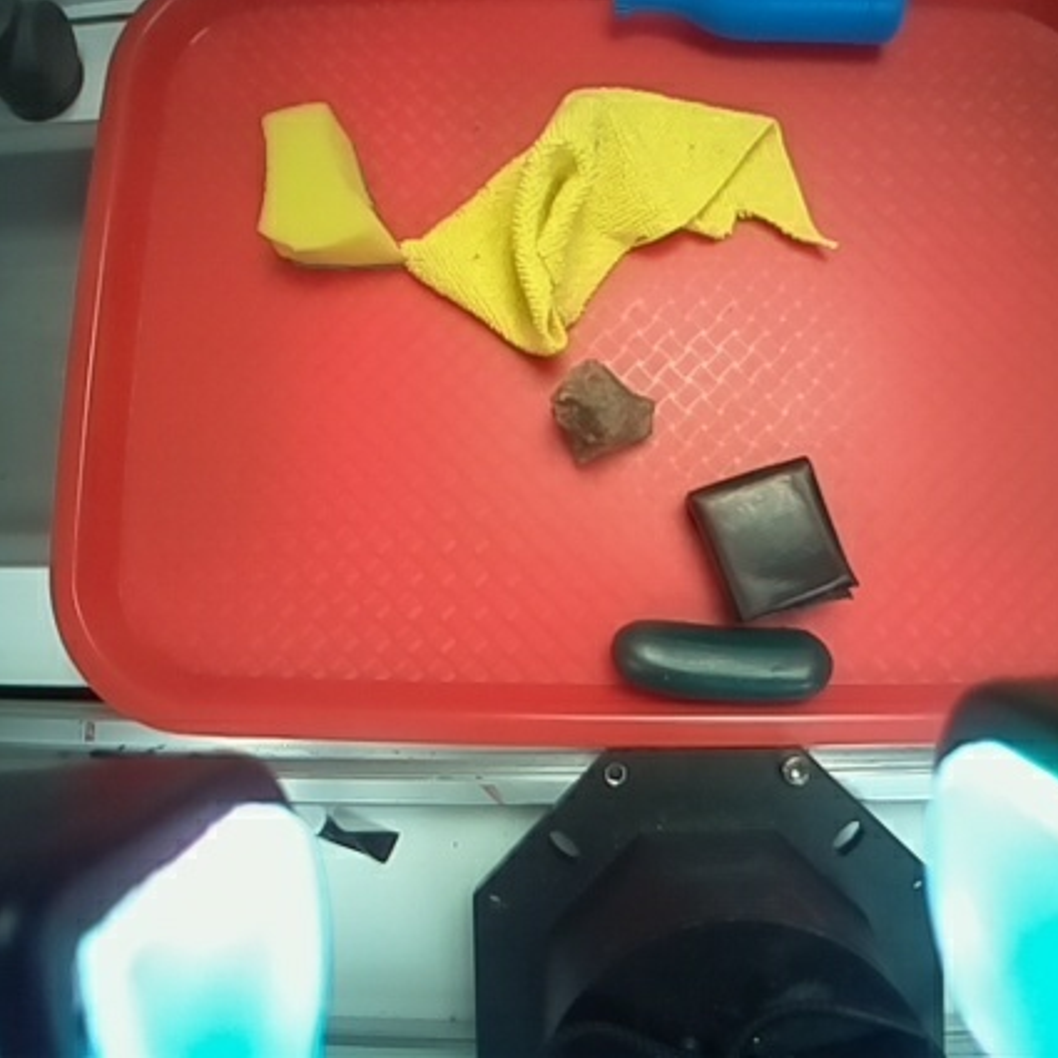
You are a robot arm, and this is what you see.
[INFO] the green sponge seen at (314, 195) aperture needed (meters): 0.046
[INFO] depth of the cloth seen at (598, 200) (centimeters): 33.6
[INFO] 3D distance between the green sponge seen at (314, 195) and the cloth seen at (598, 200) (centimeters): 11.6
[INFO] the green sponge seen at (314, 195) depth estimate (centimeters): 33.1
